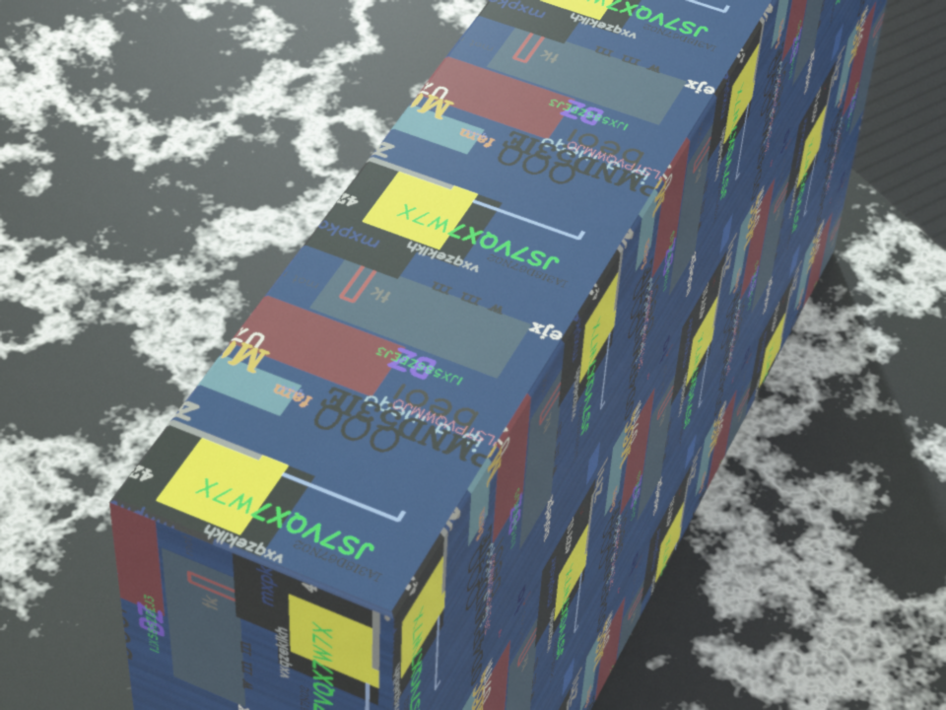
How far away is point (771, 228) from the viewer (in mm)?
602

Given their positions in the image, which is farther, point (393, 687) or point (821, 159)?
point (821, 159)

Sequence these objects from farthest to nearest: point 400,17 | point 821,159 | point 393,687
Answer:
1. point 400,17
2. point 821,159
3. point 393,687

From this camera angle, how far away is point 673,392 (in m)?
0.56

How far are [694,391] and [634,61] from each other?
115mm

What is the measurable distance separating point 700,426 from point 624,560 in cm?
5.1

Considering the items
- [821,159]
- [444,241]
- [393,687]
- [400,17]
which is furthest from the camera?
[400,17]

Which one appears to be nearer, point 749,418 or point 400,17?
point 749,418

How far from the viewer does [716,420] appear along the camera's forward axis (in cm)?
62.7

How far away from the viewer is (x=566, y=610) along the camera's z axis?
52.7 centimetres

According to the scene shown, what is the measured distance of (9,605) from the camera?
0.62 meters

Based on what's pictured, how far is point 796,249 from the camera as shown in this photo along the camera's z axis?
0.65 meters

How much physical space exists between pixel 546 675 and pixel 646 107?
13.4 centimetres

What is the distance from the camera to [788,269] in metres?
0.65

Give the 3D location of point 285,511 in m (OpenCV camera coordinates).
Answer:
(-0.033, 0.027, 0.408)

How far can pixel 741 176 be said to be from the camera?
542 millimetres

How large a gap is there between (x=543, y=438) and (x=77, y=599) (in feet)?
0.70

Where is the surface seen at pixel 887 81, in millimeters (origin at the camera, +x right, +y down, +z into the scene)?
(367, -242, 2083)

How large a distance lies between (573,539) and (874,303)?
0.746 feet

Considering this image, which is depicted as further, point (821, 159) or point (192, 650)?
point (821, 159)

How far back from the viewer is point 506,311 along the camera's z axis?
443 millimetres

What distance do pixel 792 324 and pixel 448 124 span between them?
0.24 m

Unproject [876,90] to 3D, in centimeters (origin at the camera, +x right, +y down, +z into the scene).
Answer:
(35.6, -23.3, 207.4)
